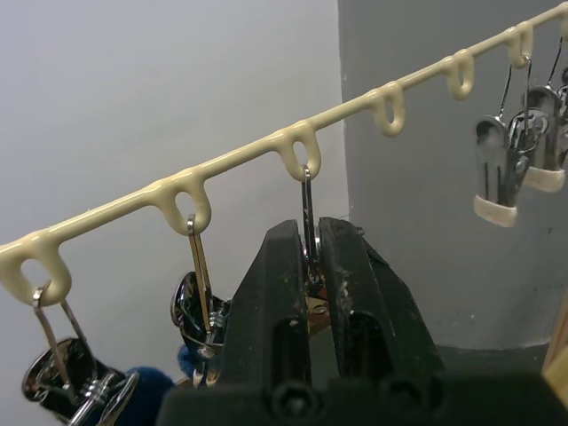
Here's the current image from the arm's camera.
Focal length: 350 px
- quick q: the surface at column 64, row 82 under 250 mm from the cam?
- No.
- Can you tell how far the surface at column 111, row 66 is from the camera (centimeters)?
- 62.1 cm from the camera.
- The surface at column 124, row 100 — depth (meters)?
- 0.656 m.
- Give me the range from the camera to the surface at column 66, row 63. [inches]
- The camera is 23.0 in from the surface at column 66, row 63.
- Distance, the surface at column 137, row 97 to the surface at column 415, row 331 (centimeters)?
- That's roughly 71.6 cm.
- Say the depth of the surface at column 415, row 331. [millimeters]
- It's 64 mm away.
